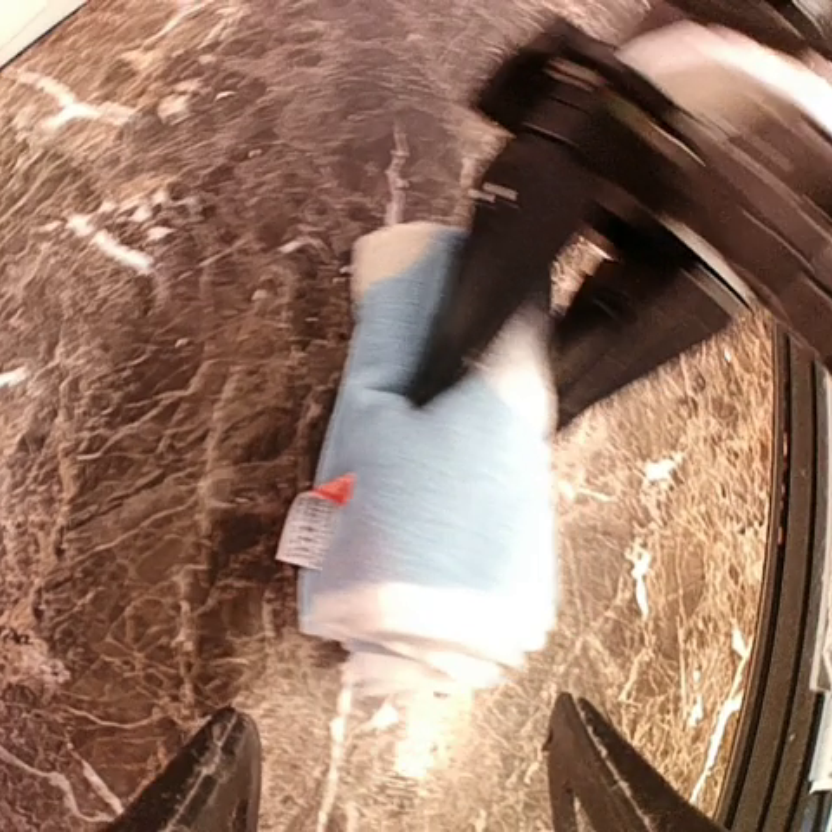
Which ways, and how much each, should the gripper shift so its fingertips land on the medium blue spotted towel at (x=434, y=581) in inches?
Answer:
right: 0.3, up: 0.2, forward: 1.4
